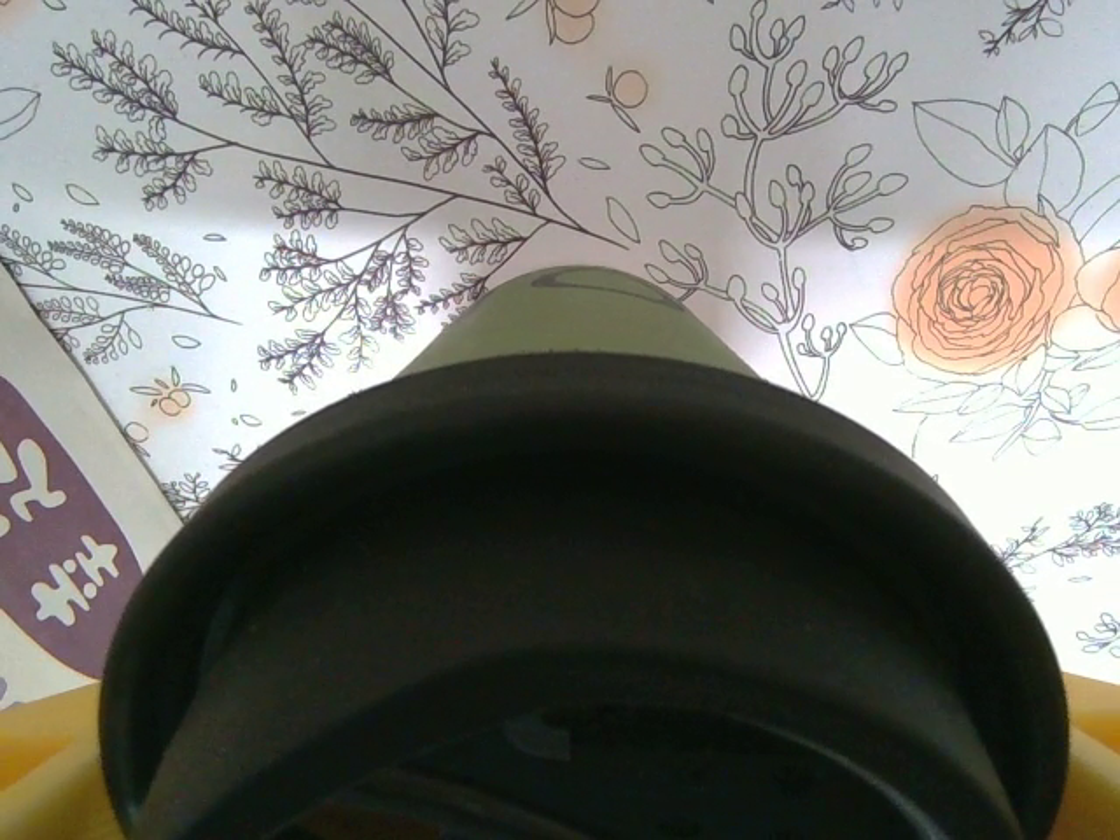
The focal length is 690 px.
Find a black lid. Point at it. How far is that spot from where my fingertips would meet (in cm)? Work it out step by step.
Where the fingertips would meet: at (573, 679), depth ≈ 9.3 cm
Black lid: at (578, 578), depth ≈ 5.3 cm
Forward = object depth - fingertip depth = 5.3 - 9.3 = -4.0 cm
Right of the fingertips ≈ 0.0 cm
Down from the fingertips ≈ -2.3 cm
Total distance = √(forward² + right² + down²) = √((-4.0)² + 0.0² + (-2.3)²) = 4.6 cm
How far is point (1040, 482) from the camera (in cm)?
17.1
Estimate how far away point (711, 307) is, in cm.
15.5
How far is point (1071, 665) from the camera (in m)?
0.195
